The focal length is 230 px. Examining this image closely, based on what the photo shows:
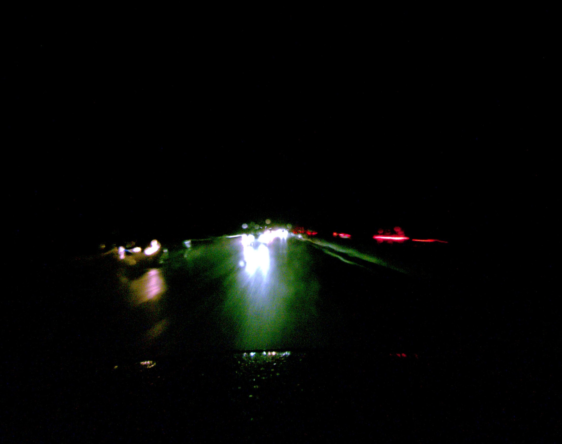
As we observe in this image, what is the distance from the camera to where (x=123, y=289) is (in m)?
7.27

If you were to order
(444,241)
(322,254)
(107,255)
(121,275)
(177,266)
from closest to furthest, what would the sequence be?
(121,275), (177,266), (322,254), (444,241), (107,255)

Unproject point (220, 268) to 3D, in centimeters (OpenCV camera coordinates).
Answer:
(-284, 219, 1083)

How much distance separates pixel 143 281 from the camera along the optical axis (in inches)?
330

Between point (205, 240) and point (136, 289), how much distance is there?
39010 millimetres

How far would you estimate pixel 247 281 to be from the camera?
7.80 meters

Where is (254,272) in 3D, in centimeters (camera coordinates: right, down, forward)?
(-106, 205, 922)

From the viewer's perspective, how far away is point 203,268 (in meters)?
11.0

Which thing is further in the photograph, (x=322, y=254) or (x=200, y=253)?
(x=200, y=253)

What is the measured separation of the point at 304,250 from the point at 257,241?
37.6 feet

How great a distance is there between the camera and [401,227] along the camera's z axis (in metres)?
70.7

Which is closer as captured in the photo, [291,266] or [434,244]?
[291,266]

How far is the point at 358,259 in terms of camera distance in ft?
32.7

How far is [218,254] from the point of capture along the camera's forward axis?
17.3 m

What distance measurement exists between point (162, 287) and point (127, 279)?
2.62 metres

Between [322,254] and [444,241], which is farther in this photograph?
[444,241]

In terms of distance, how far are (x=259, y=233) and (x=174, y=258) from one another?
55.8 ft

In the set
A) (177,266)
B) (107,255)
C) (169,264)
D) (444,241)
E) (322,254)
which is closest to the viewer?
(177,266)

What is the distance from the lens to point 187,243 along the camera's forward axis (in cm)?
1560

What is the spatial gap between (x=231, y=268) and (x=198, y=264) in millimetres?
2695

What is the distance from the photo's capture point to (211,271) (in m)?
9.99

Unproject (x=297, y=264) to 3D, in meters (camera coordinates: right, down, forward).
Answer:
(0.77, 2.05, 11.06)

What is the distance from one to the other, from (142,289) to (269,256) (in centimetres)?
880
